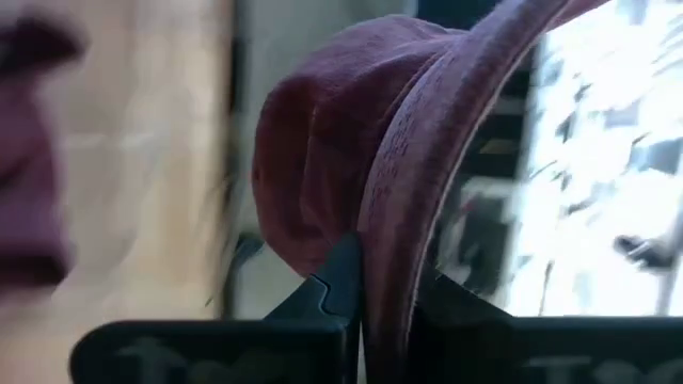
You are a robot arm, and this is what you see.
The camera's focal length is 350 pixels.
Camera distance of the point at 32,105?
9.8 inches
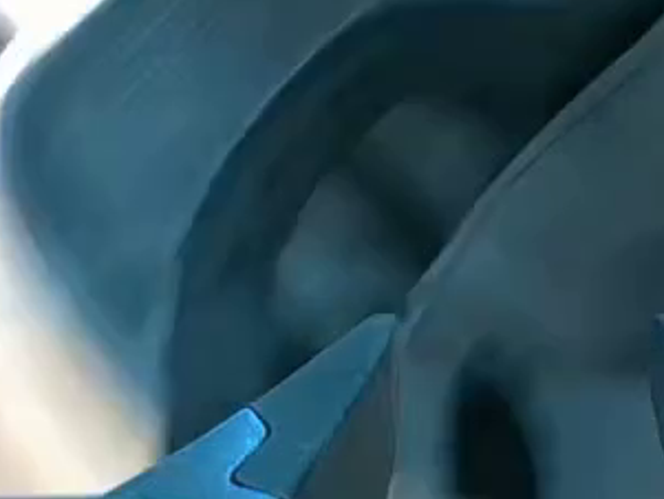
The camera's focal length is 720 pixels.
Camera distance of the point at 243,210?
9.6 inches
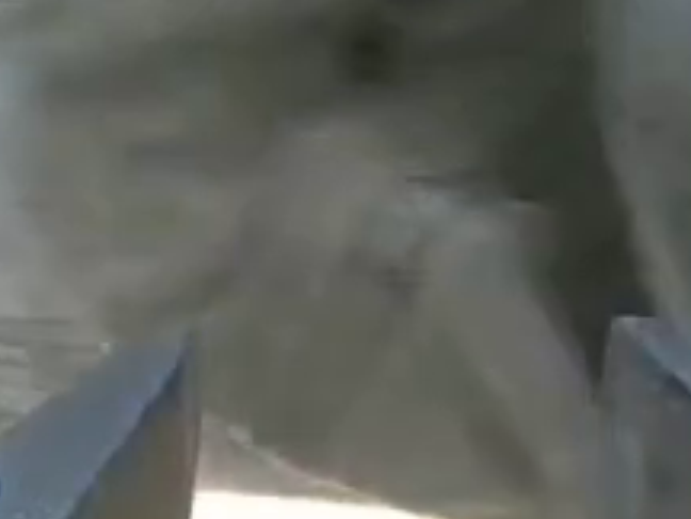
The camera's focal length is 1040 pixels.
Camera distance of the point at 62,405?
3.2 inches
